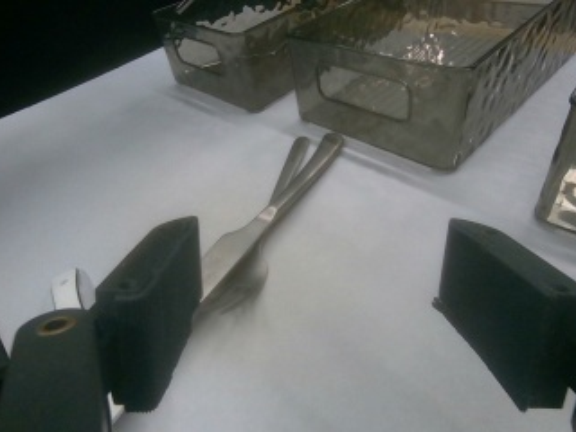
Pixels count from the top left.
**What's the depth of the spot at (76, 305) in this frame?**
Its depth is about 229 millimetres.

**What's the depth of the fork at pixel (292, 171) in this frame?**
Its depth is about 301 millimetres.

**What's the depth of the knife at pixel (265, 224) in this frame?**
Its depth is about 251 millimetres.

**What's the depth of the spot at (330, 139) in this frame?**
Its depth is about 317 millimetres.

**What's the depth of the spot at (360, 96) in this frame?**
Its depth is about 288 millimetres.

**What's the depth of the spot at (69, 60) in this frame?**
Its depth is about 737 millimetres.

